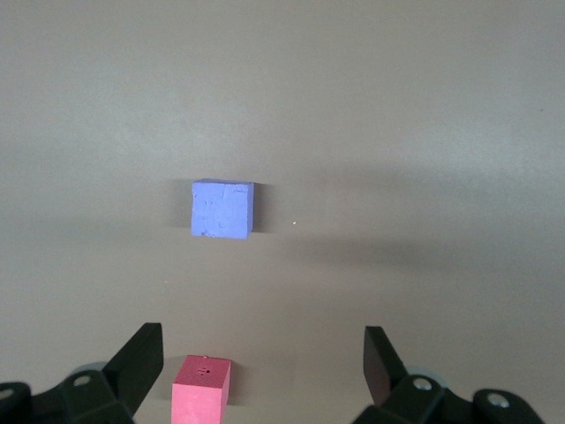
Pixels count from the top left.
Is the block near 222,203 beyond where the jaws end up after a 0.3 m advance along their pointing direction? No.
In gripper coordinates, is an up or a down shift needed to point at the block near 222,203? Up.
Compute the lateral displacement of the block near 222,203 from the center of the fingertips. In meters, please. 0.056 m to the left.
